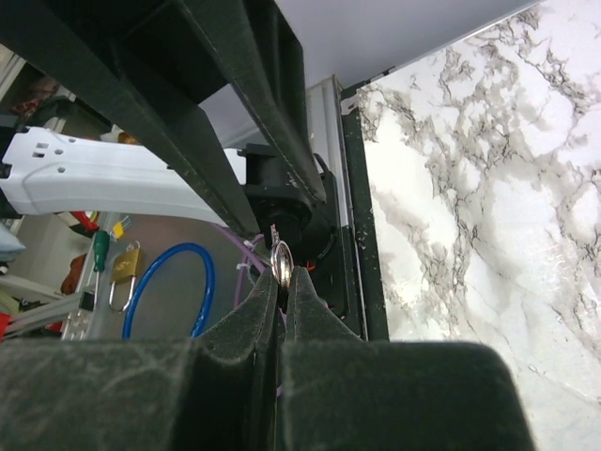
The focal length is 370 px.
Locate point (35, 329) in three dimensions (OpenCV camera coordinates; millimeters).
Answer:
(-535, 203, 728)

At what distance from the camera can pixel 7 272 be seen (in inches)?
67.22

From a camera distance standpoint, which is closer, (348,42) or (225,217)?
(225,217)

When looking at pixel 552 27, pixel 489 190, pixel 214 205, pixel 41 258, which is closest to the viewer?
pixel 214 205

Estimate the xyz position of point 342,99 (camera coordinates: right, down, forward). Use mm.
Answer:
(62, -201, 578)

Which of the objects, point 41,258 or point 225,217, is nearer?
point 225,217

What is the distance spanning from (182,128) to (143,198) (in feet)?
0.69

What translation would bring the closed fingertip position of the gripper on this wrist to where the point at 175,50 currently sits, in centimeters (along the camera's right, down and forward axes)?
(-4.6, -9.2, 0.0)

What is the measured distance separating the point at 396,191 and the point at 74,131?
2127mm

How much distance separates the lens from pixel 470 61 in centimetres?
46.1

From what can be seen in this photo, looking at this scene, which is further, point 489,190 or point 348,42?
point 348,42

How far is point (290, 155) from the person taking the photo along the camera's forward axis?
132mm

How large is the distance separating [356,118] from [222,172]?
414mm

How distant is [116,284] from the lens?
2.110 ft

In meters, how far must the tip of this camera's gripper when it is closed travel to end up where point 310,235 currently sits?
0.27

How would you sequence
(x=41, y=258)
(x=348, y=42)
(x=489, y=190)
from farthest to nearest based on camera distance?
(x=41, y=258), (x=348, y=42), (x=489, y=190)

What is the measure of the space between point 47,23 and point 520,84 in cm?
45.0

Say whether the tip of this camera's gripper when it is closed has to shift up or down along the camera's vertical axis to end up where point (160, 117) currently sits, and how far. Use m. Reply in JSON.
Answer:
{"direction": "up", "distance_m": 0.058}

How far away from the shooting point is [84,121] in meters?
2.13

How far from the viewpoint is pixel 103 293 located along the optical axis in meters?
0.66

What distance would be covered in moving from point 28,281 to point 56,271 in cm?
28.7

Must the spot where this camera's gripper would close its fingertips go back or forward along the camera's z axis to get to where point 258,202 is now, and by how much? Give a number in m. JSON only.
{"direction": "forward", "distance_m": 0.188}

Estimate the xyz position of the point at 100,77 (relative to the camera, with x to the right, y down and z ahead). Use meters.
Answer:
(-0.066, -0.049, 0.119)

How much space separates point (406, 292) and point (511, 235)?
11.2cm

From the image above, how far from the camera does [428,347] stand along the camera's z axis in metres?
0.03

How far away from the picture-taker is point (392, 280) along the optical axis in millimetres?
386

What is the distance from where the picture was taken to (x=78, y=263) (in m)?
1.75
